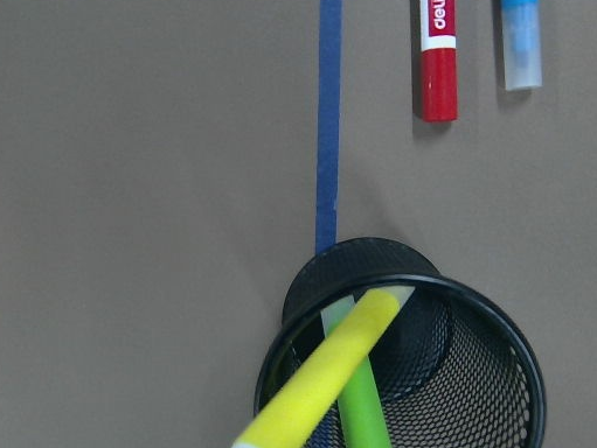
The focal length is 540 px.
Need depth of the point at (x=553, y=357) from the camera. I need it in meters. 0.262 m
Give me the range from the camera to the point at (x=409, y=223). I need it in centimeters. 25.6 cm
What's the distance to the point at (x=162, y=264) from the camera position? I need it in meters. 0.262 m
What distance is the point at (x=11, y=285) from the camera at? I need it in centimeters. 26.6 cm
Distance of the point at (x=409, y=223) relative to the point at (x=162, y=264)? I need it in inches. 4.7 in
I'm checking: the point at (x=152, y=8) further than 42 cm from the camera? nope
